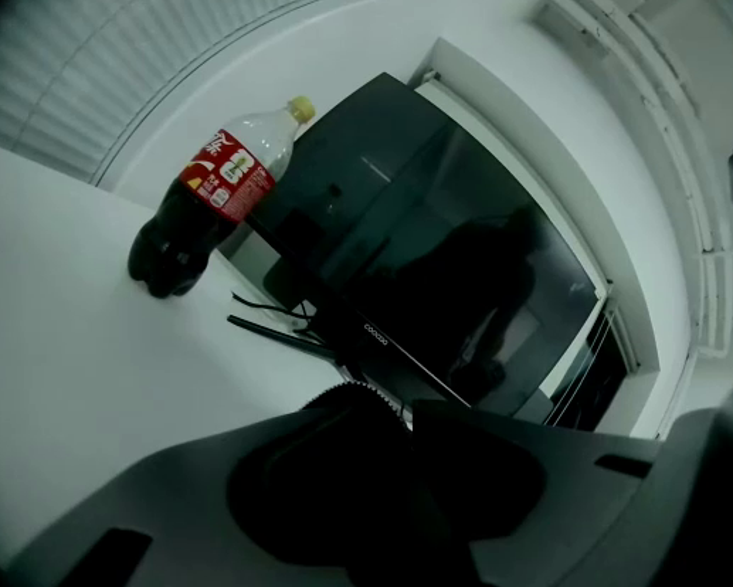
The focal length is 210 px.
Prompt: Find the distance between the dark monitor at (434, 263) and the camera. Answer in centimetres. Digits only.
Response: 30.8

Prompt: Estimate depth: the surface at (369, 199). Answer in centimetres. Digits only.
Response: 30.7

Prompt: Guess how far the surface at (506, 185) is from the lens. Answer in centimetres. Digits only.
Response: 29.7

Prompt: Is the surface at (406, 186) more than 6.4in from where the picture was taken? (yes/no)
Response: Yes.

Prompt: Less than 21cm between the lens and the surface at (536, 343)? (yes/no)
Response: No.

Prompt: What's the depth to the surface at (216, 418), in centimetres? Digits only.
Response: 12.9

